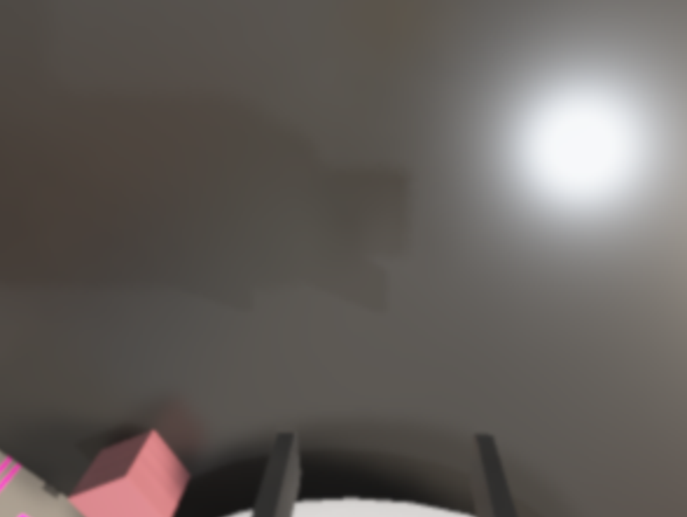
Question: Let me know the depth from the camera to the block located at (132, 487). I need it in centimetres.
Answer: 16.3

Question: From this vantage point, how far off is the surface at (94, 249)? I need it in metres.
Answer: 0.159

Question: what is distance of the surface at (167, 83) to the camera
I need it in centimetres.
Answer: 14.1

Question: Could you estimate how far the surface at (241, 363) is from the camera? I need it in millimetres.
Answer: 169

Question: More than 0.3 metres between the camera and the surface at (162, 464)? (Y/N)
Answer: N

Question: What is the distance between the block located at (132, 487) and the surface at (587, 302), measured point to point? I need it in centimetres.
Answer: 14.4

